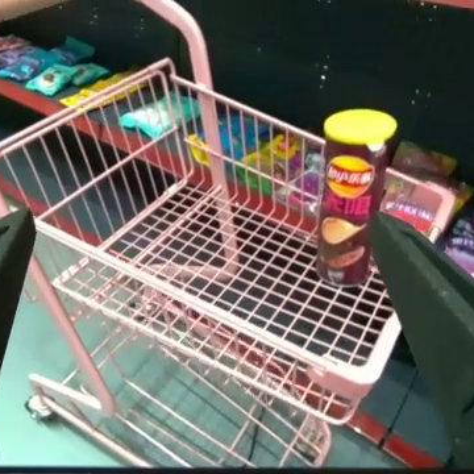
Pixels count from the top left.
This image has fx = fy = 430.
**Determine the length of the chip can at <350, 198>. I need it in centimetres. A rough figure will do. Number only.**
21

